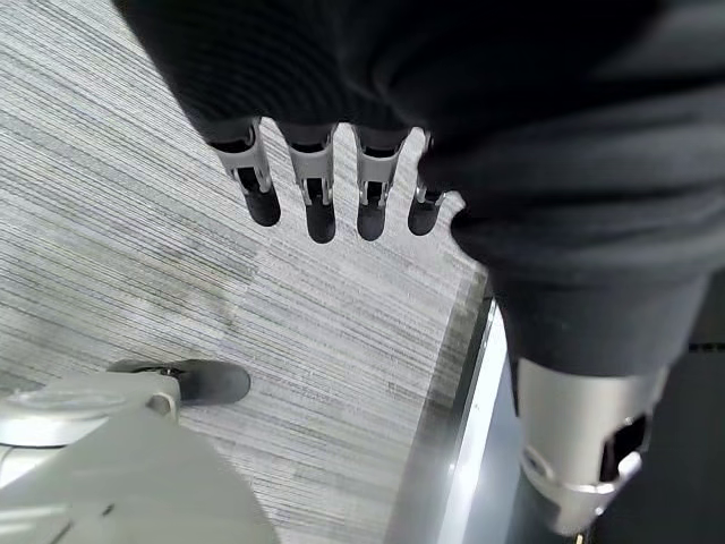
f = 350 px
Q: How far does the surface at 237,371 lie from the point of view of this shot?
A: Roughly 50.4 centimeters.
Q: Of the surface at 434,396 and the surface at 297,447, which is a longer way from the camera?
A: The surface at 434,396.
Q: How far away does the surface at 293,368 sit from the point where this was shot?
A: Roughly 54.0 centimeters.
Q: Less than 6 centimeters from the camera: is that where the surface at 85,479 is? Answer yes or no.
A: No.
